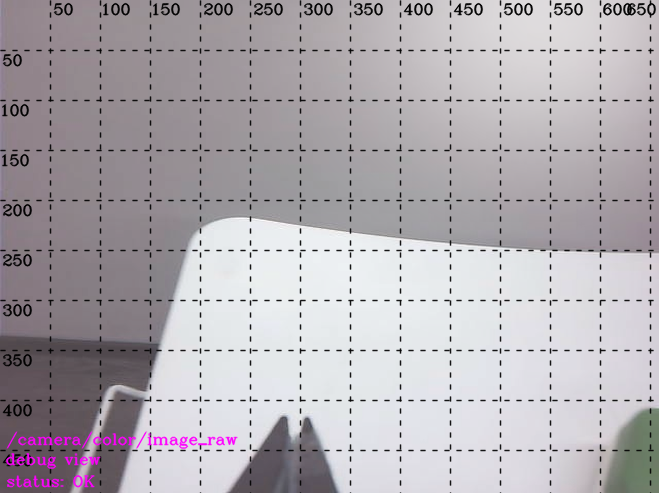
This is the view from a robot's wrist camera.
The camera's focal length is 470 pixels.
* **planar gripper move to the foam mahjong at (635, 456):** Right by 0.181 m, then down by 0.159 m
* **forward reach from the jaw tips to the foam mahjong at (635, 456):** 0.116 m
